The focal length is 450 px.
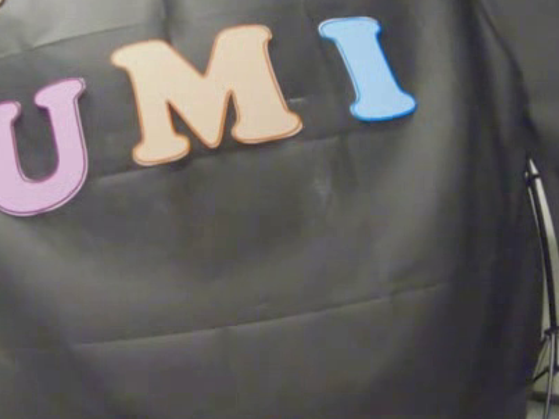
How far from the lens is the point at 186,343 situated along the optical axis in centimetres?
78.0

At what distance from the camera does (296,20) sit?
36.16 inches

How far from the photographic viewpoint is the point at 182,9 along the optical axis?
88.9 cm

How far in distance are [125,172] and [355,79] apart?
52.4 cm

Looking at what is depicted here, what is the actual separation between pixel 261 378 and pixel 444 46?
3.018 ft

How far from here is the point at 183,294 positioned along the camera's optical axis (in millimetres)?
797

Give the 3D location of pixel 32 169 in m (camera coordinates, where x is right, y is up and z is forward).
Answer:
(-0.498, 0.101, 0.811)

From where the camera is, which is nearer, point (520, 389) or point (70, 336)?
point (70, 336)

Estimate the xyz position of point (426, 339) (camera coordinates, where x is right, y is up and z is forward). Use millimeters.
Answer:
(308, -293, 842)

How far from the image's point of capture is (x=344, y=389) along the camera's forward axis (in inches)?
31.47

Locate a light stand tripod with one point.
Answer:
(554, 339)

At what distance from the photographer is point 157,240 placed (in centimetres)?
81.5

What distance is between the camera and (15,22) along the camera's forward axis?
860 millimetres

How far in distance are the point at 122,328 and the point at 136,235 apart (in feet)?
0.673

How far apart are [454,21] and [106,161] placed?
0.904 metres

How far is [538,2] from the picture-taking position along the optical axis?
0.877 m
